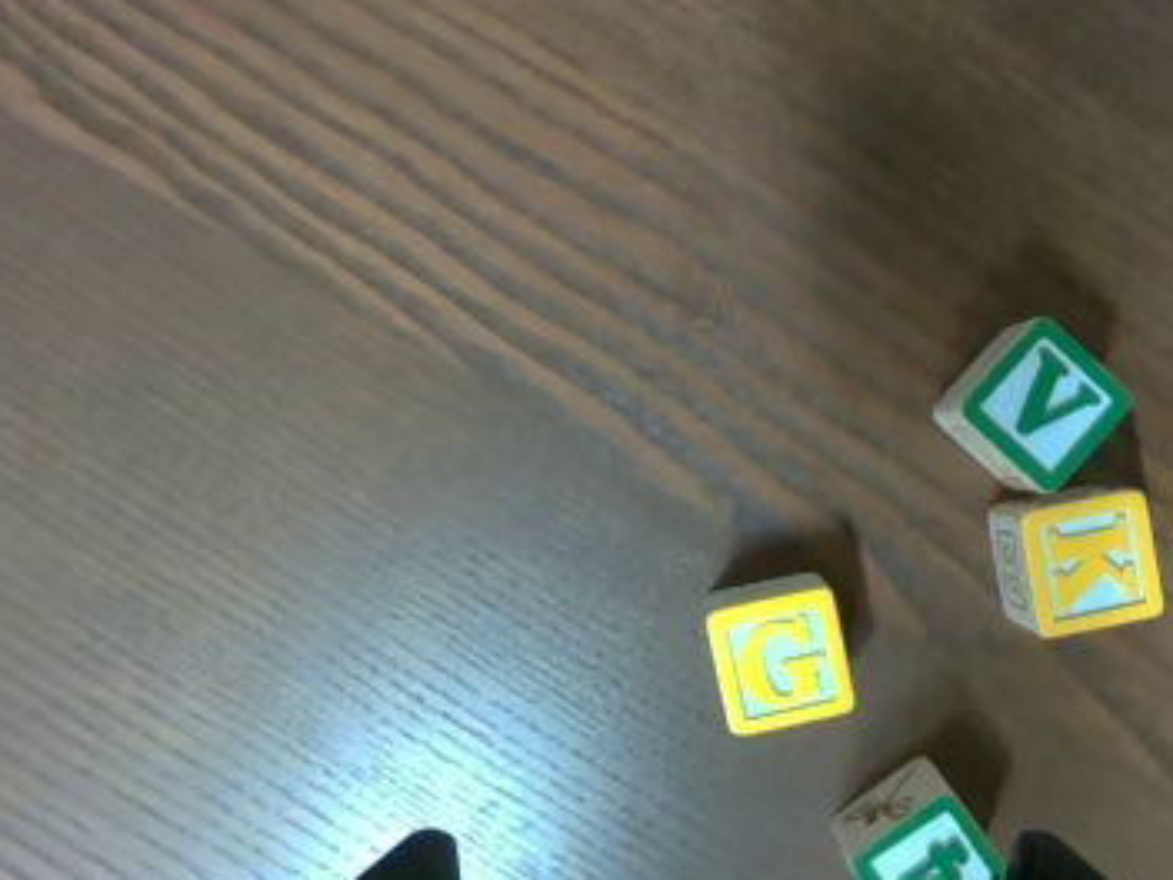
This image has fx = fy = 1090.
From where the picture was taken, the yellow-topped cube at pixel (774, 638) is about 10 in away.
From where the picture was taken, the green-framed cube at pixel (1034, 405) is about 10 in away.
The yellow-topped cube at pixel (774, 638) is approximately 1 in in width.
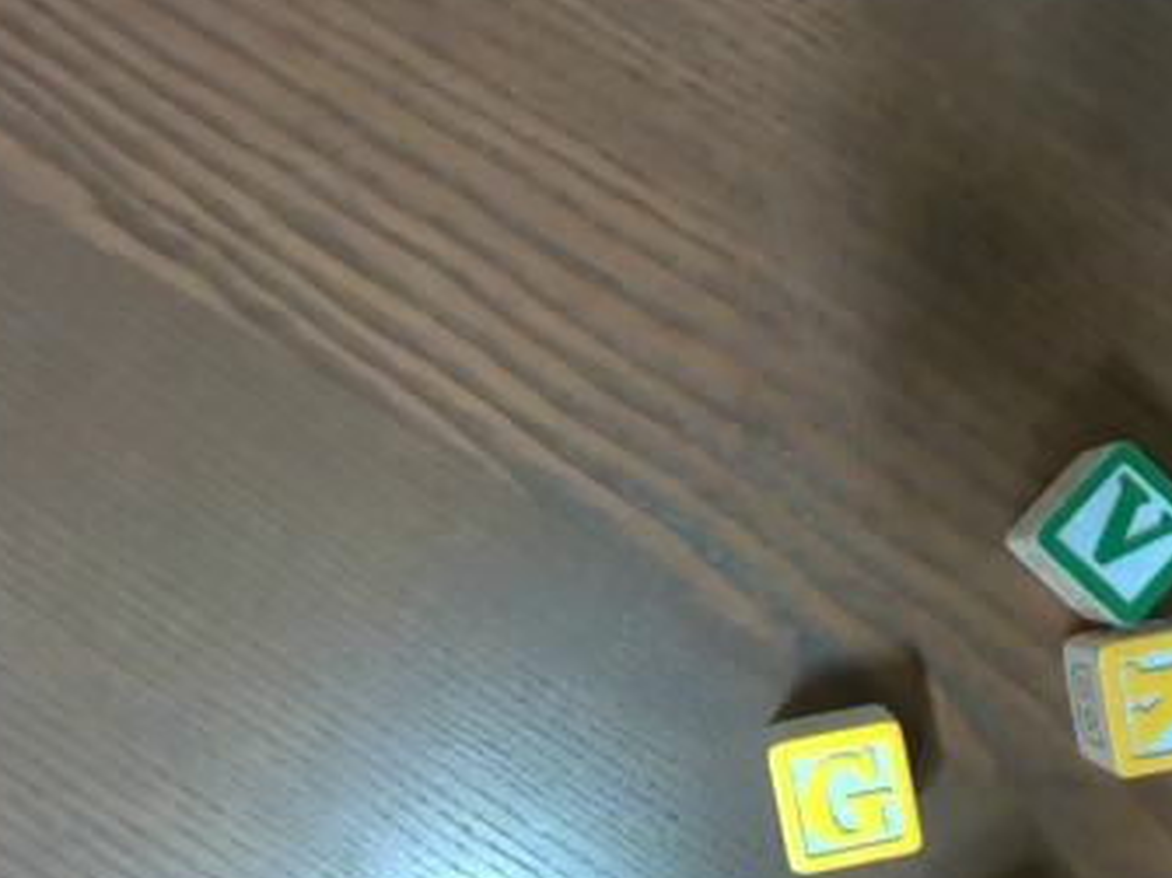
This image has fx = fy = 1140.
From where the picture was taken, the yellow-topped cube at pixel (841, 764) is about 10 in away.
